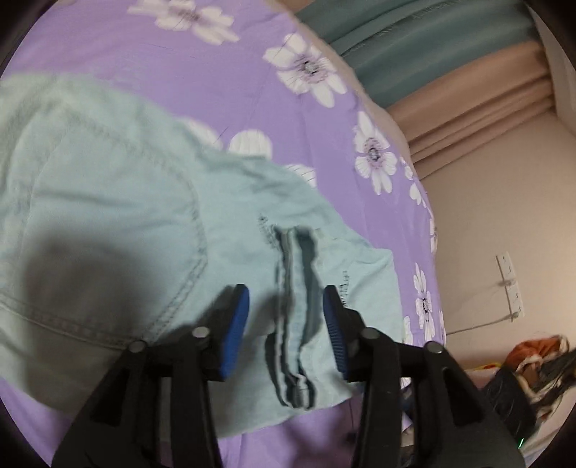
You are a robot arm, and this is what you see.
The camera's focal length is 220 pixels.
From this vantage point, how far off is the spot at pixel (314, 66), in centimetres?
43 centimetres
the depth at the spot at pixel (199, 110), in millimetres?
178 millimetres
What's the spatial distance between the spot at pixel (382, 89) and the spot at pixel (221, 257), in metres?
1.42 metres
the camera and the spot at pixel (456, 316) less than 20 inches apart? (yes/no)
no
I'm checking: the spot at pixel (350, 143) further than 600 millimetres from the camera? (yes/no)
no
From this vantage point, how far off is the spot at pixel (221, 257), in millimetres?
125 millimetres
